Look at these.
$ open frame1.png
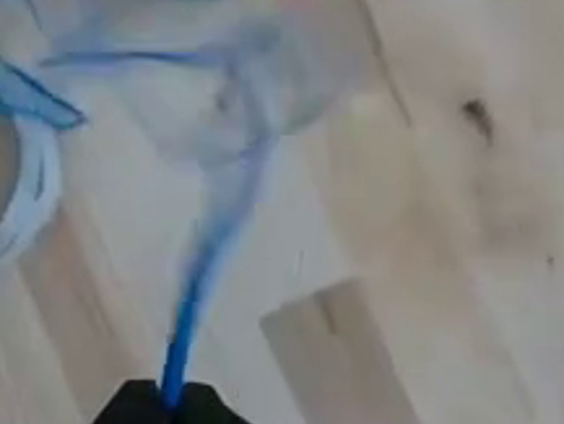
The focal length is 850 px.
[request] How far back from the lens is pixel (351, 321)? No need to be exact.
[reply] 362 mm
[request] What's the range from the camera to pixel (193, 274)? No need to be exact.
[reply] 358 mm
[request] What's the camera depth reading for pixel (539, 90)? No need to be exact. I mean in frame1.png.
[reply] 371 mm
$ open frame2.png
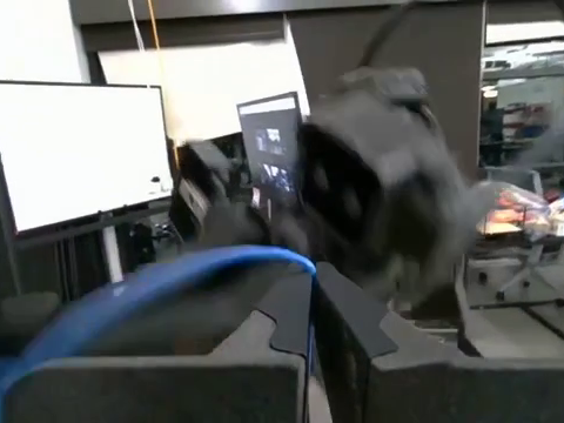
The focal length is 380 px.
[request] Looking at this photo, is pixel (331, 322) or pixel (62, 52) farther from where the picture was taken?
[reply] pixel (62, 52)
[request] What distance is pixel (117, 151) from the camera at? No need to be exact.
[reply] 2691 mm
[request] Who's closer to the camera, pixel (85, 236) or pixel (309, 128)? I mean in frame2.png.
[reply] pixel (309, 128)
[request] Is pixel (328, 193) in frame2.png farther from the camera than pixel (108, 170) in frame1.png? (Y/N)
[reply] N
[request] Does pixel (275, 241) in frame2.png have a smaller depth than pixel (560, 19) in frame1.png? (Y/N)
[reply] Y
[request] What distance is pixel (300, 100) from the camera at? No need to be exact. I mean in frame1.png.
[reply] 364 mm
